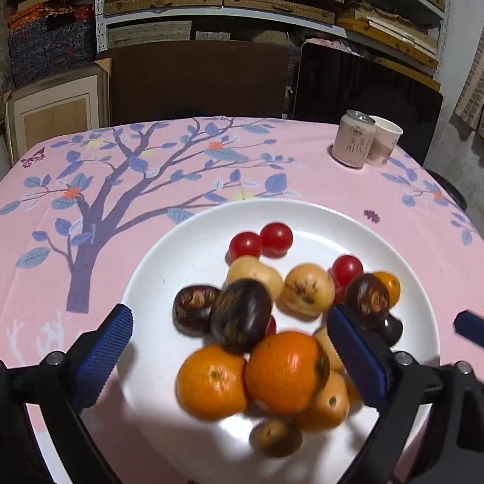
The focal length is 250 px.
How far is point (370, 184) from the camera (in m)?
0.356
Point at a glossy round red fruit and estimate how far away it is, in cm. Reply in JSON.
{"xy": [247, 243], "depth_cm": 20.3}
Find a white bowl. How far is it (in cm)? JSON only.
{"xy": [220, 442], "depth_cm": 11.9}
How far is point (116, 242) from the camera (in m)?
0.235
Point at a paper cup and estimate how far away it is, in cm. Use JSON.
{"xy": [388, 132], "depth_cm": 33.7}
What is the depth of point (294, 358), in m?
0.103
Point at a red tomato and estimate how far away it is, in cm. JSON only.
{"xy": [276, 234], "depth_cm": 21.8}
